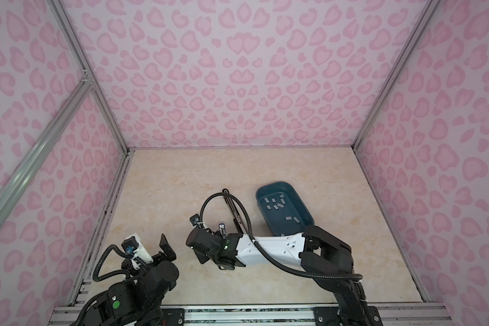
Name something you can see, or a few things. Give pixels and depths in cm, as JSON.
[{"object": "aluminium base rail", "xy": [200, 320], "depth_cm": 76.1}]
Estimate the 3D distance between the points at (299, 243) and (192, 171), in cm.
71.6
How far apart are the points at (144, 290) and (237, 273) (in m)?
0.375
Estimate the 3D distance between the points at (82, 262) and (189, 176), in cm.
53.5
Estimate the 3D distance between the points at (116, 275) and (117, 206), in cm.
53.2
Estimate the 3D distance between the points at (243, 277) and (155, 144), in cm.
78.2
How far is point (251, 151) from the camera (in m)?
1.222
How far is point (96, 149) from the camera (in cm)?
103.3
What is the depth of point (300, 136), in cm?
121.9
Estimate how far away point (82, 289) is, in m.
0.833
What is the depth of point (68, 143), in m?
0.866
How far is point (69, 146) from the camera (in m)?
0.867
